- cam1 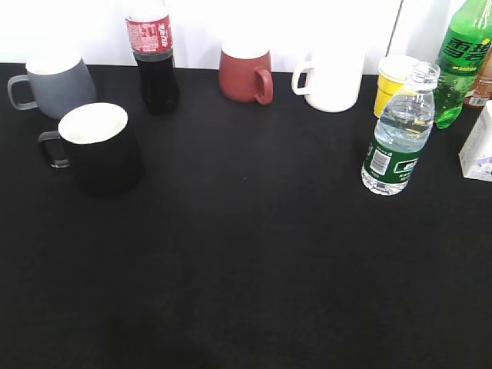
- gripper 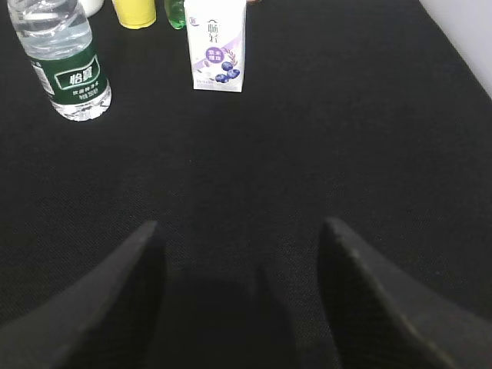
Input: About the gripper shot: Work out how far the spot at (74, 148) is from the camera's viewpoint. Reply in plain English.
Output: I'd say 0.333 m.
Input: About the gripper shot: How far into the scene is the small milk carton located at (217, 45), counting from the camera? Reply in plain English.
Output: That's 0.351 m.
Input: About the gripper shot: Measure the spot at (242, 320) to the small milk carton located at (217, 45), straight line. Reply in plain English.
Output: Around 0.239 m, point to point.
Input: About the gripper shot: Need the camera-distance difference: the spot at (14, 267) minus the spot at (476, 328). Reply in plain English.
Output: Just about 0.198 m.
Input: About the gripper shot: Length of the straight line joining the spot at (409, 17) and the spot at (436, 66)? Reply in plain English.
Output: About 0.100 m.
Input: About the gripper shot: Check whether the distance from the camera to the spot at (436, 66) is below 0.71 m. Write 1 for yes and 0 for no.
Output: 1
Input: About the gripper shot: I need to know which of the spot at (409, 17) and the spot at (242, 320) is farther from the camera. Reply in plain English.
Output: That's the spot at (409, 17).
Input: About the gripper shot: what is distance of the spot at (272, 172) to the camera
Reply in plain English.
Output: 0.321 m.
